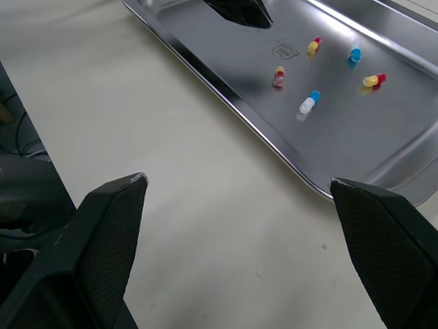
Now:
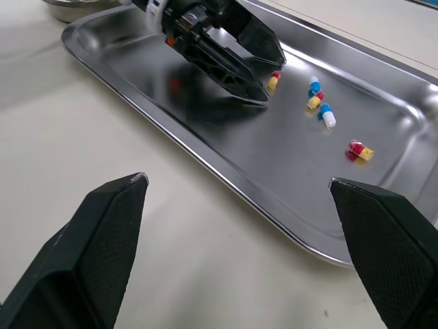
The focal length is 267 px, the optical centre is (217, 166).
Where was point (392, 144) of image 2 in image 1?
[426, 116]
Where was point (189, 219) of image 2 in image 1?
[223, 161]
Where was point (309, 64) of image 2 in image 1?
[355, 31]
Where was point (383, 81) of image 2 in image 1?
[431, 52]
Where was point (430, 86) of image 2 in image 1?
out of view
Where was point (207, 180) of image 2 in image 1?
[241, 131]
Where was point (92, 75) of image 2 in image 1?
[147, 31]
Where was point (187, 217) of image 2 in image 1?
[221, 159]
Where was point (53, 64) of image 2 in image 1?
[113, 19]
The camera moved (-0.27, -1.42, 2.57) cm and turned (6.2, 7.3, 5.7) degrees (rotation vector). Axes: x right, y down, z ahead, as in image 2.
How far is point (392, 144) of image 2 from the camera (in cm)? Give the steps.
Same point in image 1: (426, 116)
Lens distortion: too large to triangulate
Depth by eye ≈ 21.4 cm
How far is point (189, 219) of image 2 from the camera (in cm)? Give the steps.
Same point in image 1: (223, 161)
Lens distortion: small
Without the rotation = (223, 161) rotated by (-6.2, -7.3, -5.7) degrees = (190, 191)
Parallax in y = 191 − 219 = -28 px
Pixels from centre = 191 − 166 = 25 px
Depth = (focal length × move down − pixels from centre × move ahead) ÷ parallax = (267 × (-1.42) − 25 × 2.57) ÷ (-28) = (-379.14 − 64.25) ÷ (-28) = -443.39 ÷ (-28) = 15.8 cm
